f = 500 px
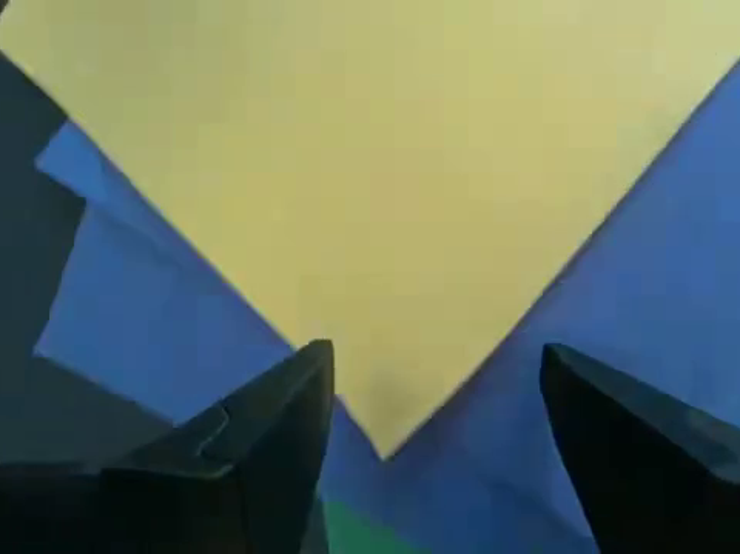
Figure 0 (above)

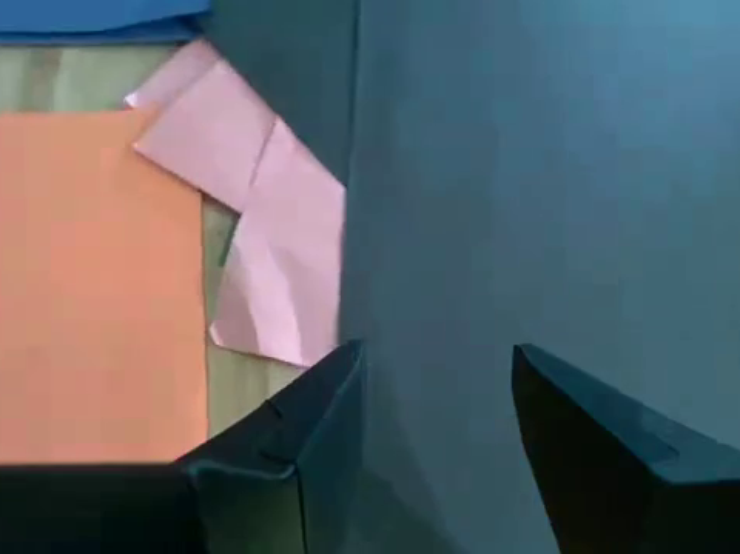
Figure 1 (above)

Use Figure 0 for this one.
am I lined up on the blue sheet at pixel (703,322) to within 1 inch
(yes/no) No.
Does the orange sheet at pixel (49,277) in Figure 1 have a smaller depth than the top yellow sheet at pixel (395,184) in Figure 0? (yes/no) No.
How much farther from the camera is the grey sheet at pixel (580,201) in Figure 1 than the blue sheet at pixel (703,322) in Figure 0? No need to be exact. 4 inches.
